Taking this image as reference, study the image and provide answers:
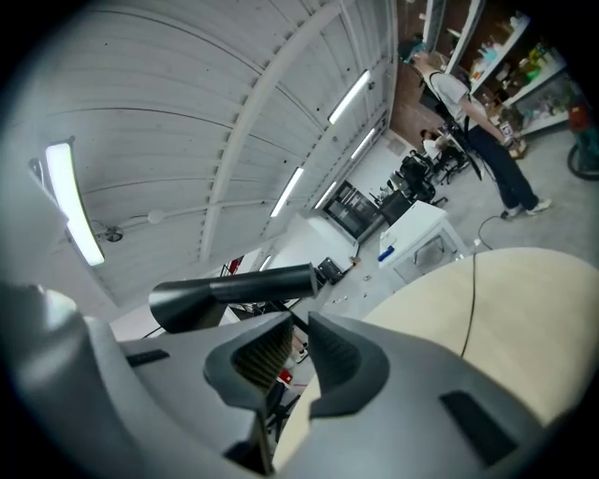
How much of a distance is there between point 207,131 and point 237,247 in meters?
2.917

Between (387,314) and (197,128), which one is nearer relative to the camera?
(387,314)

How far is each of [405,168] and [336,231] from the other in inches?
138.77

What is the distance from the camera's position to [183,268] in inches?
93.34

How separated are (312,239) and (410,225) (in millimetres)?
3905

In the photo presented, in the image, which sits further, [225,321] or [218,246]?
[218,246]

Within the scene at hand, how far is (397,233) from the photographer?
118.0 centimetres

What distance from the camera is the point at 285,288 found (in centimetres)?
16.5

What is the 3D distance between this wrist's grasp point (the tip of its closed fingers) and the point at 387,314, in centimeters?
65.7

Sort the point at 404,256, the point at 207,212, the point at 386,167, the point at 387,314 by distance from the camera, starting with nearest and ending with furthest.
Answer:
1. the point at 387,314
2. the point at 404,256
3. the point at 207,212
4. the point at 386,167

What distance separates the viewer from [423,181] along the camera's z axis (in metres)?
2.074

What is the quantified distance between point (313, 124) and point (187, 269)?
3.847m

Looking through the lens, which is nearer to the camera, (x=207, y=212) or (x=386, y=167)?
(x=207, y=212)

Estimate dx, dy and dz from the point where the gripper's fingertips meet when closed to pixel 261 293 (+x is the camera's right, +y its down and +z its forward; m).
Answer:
(-0.043, 0.010, 0.061)

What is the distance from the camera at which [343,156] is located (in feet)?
13.953

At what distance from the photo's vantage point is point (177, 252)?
2038 mm

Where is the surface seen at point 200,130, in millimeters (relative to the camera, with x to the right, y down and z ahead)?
(-1075, -1212, 1070)

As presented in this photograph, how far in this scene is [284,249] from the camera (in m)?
5.368

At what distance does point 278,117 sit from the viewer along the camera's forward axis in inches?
64.68

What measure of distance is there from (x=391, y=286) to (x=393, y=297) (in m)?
1.621

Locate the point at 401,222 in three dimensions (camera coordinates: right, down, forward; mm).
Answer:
(1068, -226, 1306)

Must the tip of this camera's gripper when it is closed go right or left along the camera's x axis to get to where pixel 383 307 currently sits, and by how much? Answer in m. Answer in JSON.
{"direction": "right", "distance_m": 0.430}

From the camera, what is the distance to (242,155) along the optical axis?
5.814ft

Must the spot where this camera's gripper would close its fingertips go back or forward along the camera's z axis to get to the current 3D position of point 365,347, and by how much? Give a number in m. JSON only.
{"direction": "back", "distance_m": 0.048}

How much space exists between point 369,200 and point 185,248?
5616 mm

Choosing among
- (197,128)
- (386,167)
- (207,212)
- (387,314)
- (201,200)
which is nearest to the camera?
(387,314)

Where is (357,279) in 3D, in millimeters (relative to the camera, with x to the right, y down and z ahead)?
(1475, 948, 3486)
